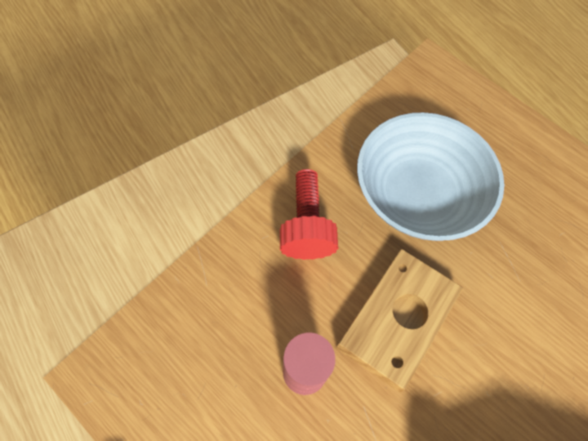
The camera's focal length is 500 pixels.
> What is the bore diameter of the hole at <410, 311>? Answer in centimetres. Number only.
2.3
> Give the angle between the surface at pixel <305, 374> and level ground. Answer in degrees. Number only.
0
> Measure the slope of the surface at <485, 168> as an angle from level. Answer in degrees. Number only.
60
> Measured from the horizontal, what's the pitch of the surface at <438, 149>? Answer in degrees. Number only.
42
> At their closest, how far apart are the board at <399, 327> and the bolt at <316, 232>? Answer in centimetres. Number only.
3.4
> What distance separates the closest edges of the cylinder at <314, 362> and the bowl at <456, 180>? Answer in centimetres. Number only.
9.1
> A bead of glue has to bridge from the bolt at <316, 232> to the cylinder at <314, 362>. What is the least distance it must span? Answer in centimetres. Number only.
6.1
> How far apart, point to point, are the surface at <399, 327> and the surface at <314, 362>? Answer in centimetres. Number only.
7.1
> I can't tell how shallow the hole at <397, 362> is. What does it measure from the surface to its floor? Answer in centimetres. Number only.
0.7
